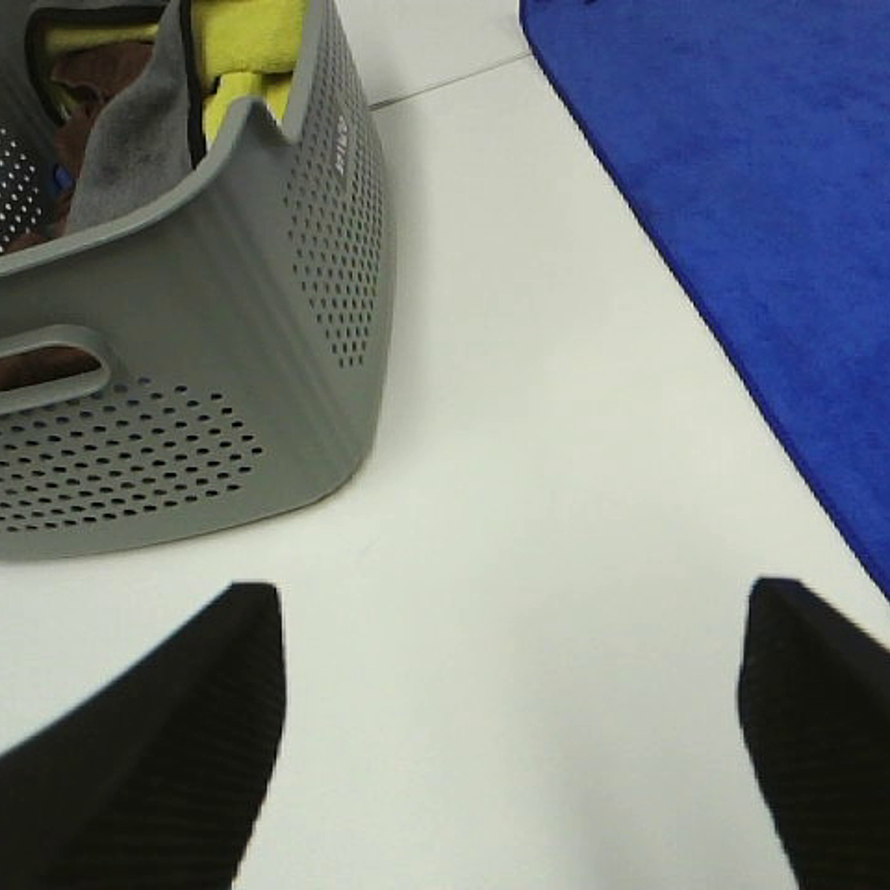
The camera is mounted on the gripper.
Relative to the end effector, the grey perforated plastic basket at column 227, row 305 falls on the left.
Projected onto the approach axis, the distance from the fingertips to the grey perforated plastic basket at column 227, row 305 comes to 24.5 centimetres.
